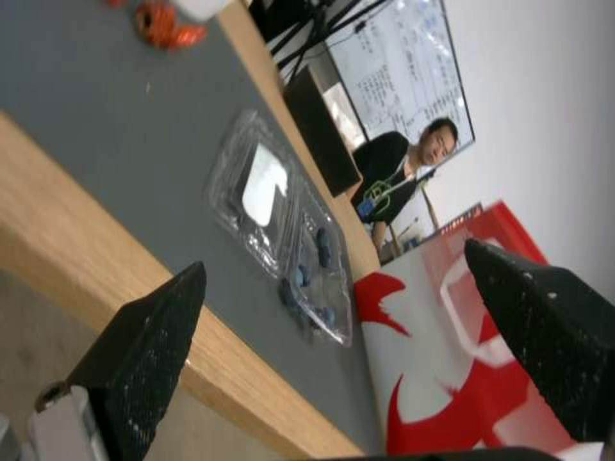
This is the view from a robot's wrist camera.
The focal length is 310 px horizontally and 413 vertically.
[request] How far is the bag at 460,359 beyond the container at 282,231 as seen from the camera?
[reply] 0.079 m behind.
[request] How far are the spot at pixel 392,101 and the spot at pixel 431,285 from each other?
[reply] 2.409 m
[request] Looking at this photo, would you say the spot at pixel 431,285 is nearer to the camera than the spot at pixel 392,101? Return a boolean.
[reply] true
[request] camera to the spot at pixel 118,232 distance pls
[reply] Maybe 0.190 m.
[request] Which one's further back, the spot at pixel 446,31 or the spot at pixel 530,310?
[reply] The spot at pixel 446,31 lies farther out.
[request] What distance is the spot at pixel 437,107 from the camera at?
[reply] The camera is 2.713 m from the spot at pixel 437,107.
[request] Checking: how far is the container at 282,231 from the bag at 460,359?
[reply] My estimate is 0.293 m.
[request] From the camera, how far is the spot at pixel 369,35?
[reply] The camera is 2.370 m from the spot at pixel 369,35.
